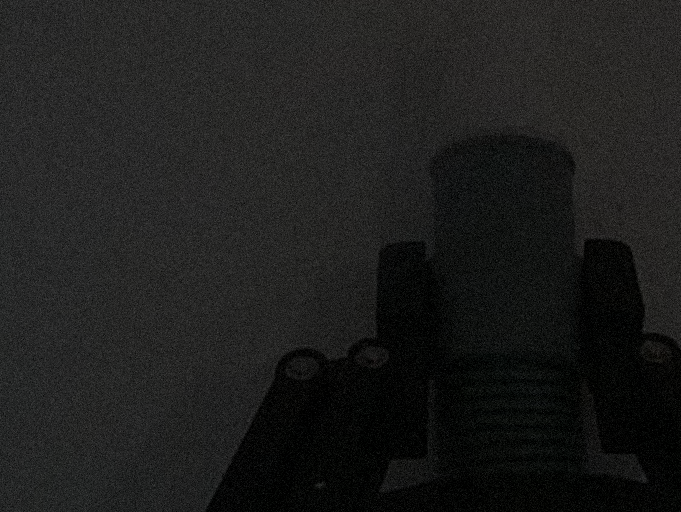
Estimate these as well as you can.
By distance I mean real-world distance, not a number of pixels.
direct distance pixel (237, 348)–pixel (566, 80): 0.081 meters
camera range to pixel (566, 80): 0.184 meters
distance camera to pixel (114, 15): 0.197 meters
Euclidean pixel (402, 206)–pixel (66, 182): 0.063 meters
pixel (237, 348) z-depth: 0.174 meters
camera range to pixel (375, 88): 0.188 meters
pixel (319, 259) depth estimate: 0.178 meters
